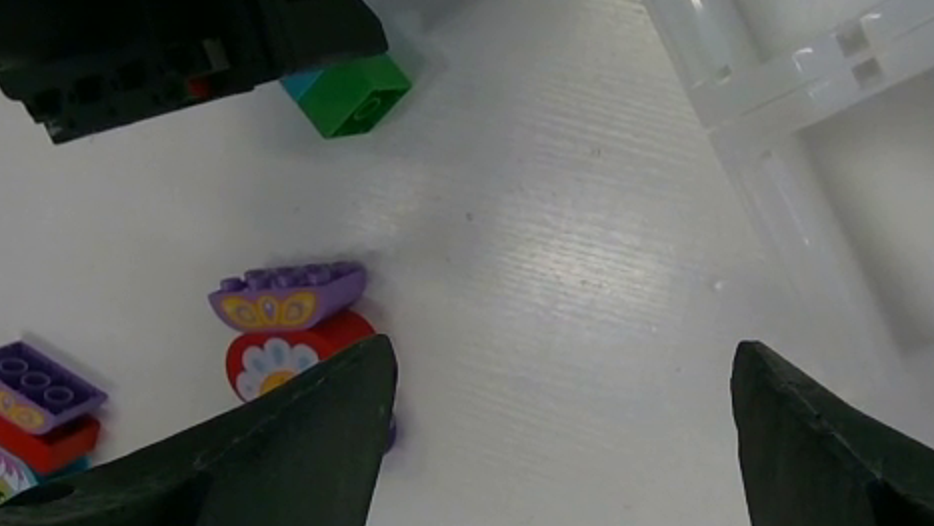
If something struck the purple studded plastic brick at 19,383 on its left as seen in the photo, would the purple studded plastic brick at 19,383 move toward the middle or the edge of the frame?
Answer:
the middle
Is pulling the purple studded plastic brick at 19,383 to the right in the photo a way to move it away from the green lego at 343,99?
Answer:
no
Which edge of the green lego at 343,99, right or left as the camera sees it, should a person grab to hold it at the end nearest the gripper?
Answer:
right
